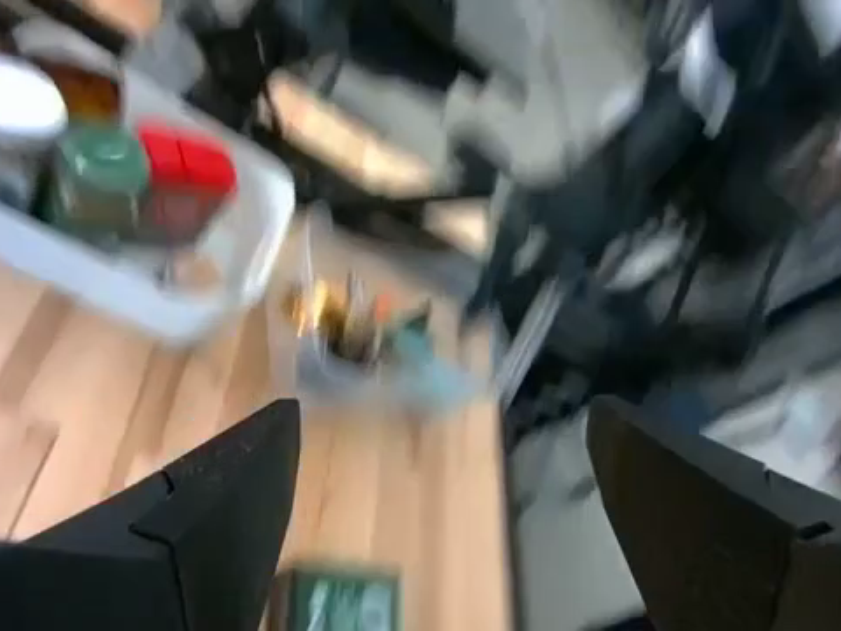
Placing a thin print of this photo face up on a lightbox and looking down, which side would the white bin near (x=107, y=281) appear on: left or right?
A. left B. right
A
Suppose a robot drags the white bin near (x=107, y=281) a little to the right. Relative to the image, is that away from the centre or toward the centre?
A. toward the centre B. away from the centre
A
